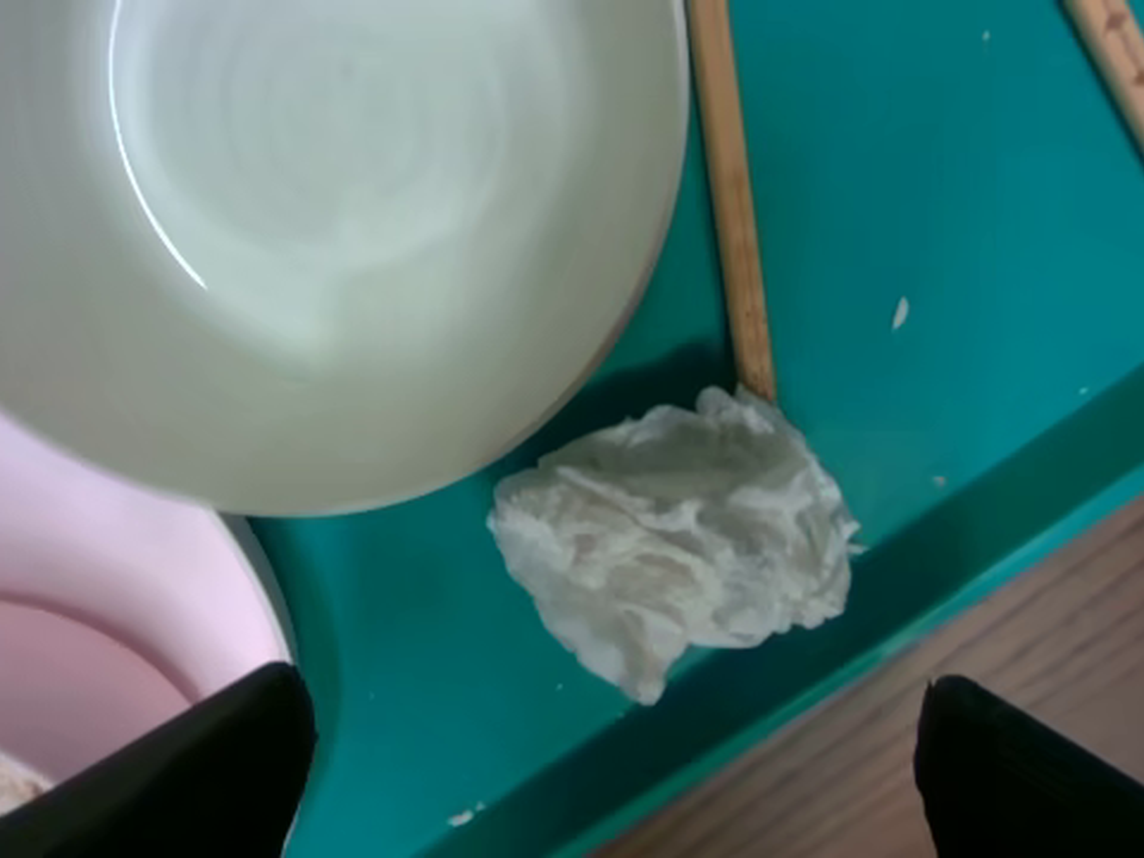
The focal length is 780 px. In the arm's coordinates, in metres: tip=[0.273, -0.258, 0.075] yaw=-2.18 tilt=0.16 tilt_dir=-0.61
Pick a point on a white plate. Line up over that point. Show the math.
White plate: pixel (263, 227)
Spot straight below the gripper: (612, 521)
Error right in the image: about -0.067 m
Error up in the image: about 0.054 m
Image right, in the arm's axes = (cos(yaw), sin(yaw)) = (cos(-2.18), sin(-2.18)) = (-0.572, -0.820)
Image up, in the arm's axes = (-sin(yaw), cos(yaw)) = (0.820, -0.572)
Move = error right * image right + error up * image up = -0.067 * (-0.572, -0.820) + 0.054 * (0.820, -0.572) = (0.083, 0.024) m
Target = tip + move = (0.273, -0.258) + (0.083, 0.024) = (0.356, -0.234) m
Distance to move = sqrt(0.083^2 + 0.024^2) = 0.086 m
Lined up before moving (within 0.02 m)? 0.086 >= 0.02, so no
